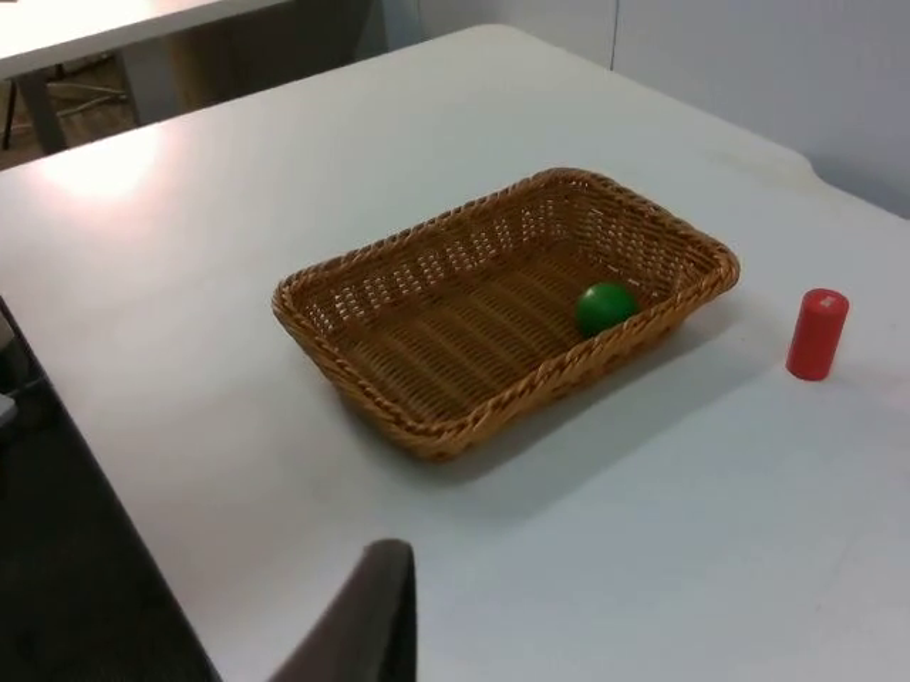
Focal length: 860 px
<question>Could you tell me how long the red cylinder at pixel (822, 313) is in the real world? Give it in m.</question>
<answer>Roughly 0.066 meters.</answer>
